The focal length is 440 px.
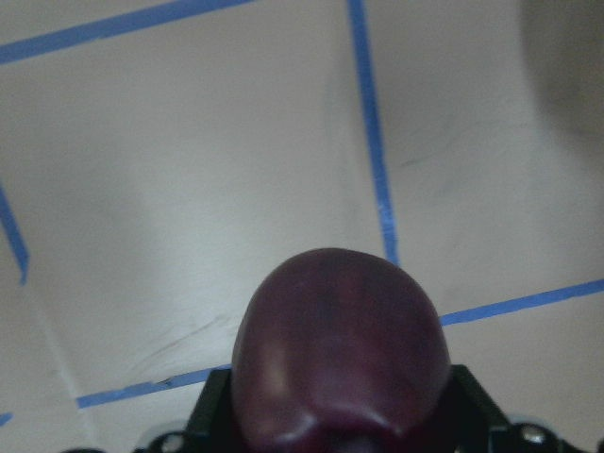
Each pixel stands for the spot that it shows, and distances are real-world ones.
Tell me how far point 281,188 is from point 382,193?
6.7cm

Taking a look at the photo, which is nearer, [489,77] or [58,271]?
[489,77]

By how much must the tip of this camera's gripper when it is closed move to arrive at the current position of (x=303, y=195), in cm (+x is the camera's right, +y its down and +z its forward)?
(-1.2, -7.8, 13.0)

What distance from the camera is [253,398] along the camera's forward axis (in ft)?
0.37

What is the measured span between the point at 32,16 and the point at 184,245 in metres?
0.16

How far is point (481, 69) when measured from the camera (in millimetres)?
272

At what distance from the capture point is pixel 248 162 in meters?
0.28

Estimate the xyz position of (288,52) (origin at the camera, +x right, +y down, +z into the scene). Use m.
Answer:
(-0.009, -0.105, 0.265)

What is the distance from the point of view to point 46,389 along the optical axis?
0.33 metres

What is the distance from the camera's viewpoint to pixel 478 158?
0.29 metres

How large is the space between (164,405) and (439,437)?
0.27 metres

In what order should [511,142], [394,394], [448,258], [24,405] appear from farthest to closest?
1. [24,405]
2. [448,258]
3. [511,142]
4. [394,394]

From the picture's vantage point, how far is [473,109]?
279mm

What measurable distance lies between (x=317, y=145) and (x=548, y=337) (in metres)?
0.23

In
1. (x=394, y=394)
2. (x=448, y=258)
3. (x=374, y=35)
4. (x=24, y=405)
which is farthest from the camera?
(x=24, y=405)

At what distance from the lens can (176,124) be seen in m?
0.27

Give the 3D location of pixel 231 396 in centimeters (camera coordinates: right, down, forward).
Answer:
(-2.1, 4.9, 12.6)

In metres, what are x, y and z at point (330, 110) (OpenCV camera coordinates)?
(0.017, -0.073, 0.275)

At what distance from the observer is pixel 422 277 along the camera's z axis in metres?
0.31

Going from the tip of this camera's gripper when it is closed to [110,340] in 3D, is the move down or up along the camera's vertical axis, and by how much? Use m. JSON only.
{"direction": "down", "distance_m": 0.024}

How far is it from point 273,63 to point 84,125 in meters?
0.12

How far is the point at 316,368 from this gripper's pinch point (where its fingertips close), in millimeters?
59

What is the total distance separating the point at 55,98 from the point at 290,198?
15.6 cm

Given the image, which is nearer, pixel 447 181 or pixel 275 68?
pixel 275 68

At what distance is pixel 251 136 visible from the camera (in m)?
0.28

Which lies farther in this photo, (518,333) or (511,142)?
(518,333)

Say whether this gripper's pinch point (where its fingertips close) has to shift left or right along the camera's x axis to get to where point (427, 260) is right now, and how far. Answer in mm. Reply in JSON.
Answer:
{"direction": "right", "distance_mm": 74}
